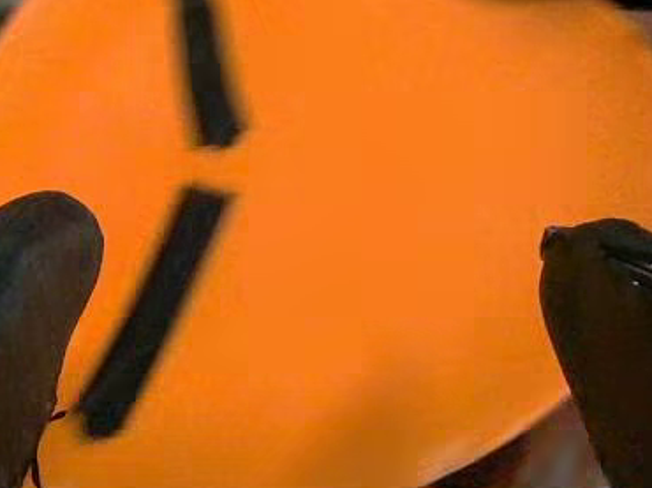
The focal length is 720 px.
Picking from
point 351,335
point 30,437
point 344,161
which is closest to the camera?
point 30,437

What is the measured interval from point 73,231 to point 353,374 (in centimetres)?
10.0

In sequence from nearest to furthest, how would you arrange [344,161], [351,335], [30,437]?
[30,437]
[351,335]
[344,161]

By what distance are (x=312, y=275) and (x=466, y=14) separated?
0.111 metres

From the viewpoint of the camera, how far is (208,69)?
0.239 m

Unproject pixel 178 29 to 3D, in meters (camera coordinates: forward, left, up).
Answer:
(0.245, 0.052, 0.077)

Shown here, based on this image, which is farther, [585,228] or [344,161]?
[344,161]

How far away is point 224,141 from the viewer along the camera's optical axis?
0.227 m

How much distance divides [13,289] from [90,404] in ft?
0.363

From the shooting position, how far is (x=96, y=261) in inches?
3.98

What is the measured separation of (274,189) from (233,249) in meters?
0.024

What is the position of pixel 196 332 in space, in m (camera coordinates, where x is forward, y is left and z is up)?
(0.188, 0.034, -0.023)

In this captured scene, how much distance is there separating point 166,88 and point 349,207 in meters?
0.078

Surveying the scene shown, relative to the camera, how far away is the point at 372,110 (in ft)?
0.751

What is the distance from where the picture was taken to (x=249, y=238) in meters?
0.207

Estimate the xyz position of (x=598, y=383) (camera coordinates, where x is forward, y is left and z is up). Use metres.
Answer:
(0.092, -0.033, -0.017)

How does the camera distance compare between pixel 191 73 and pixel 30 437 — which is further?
pixel 191 73

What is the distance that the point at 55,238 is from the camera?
84 mm

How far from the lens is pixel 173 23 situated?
0.245m

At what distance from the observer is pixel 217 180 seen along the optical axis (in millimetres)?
220

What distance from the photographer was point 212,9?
248mm

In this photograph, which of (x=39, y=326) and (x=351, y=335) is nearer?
(x=39, y=326)

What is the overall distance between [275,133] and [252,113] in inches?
0.44
